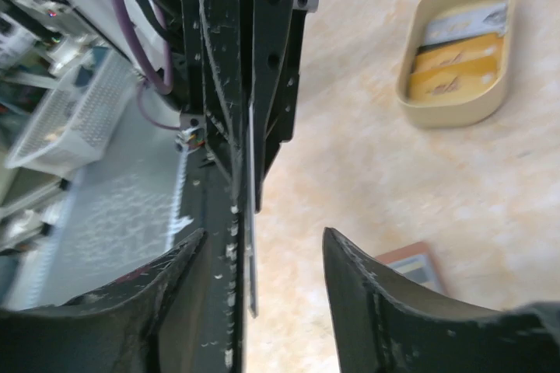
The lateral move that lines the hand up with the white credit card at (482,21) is 9.6 in right.
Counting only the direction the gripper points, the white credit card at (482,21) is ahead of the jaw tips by 12.3 in.
